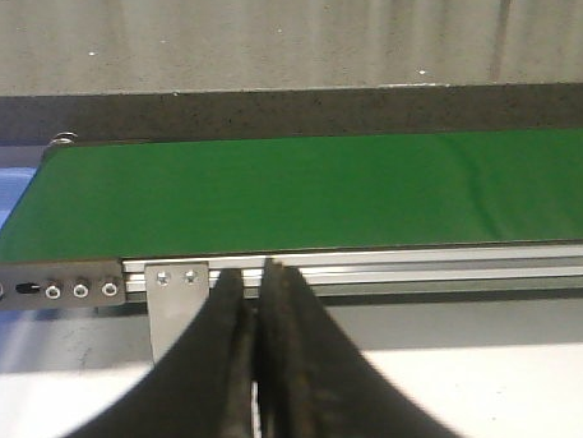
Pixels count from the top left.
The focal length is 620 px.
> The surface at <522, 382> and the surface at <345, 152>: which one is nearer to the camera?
The surface at <522, 382>.
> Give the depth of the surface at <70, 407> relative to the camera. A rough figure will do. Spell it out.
Thirty-three centimetres.
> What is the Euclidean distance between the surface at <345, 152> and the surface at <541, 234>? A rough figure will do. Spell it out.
Fourteen centimetres.
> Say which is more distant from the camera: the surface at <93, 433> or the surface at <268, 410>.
The surface at <268, 410>.
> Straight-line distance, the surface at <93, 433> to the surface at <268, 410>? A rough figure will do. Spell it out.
Four centimetres.
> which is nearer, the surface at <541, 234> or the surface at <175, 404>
The surface at <175, 404>.
